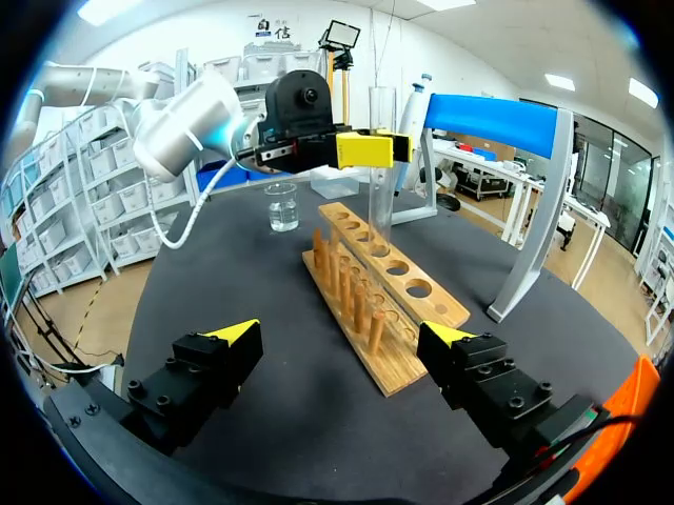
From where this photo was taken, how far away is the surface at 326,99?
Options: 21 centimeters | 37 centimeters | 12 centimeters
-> 21 centimeters
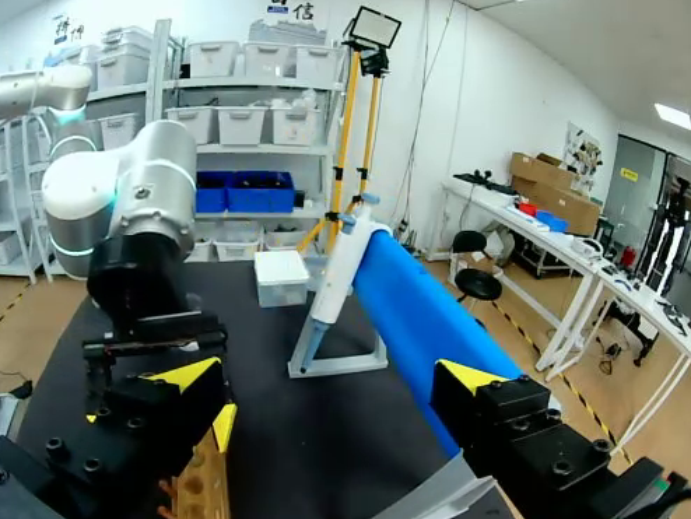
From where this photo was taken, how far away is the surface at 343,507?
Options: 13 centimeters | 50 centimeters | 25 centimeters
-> 25 centimeters
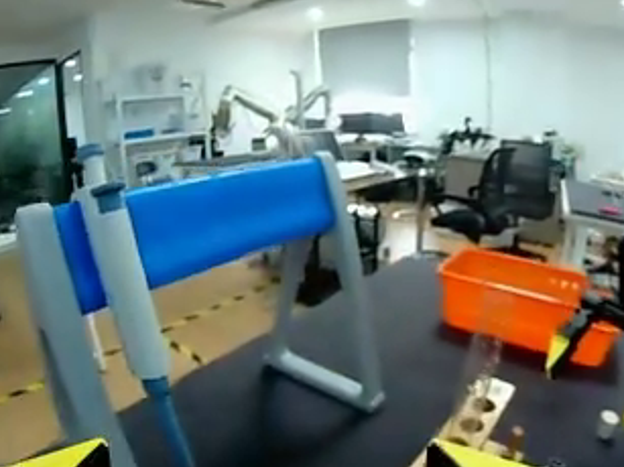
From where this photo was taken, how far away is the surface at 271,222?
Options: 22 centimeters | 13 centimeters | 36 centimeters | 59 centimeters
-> 36 centimeters
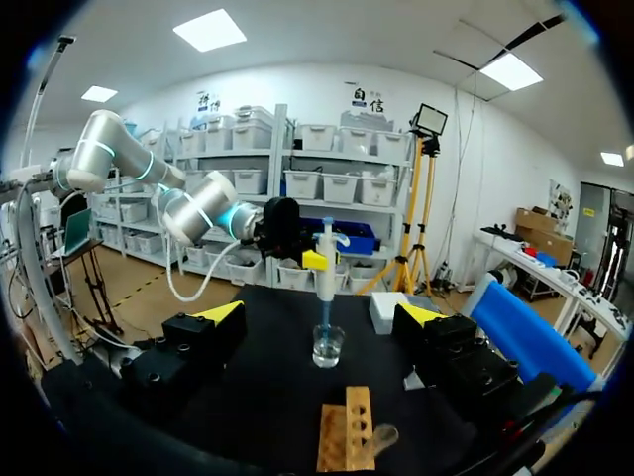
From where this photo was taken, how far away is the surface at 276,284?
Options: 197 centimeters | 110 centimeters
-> 197 centimeters
